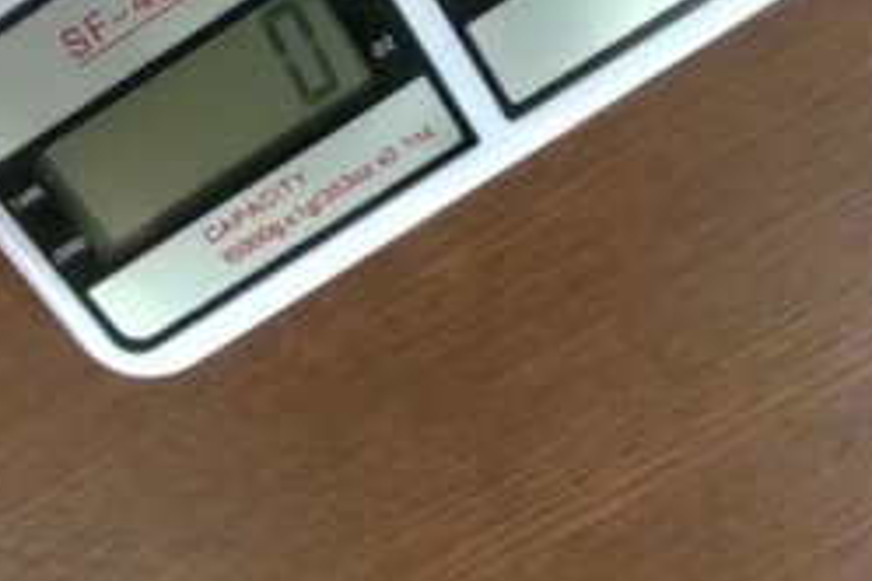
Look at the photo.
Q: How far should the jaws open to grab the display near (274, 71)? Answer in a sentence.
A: From the image, the width of the display near (274, 71) is estimated at 1.8 centimetres.
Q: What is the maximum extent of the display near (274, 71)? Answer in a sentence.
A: The real-world length of the display near (274, 71) comes to approximately 5.1 centimetres.
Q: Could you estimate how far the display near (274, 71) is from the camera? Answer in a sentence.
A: The display near (274, 71) is at a depth of 17.6 centimetres.
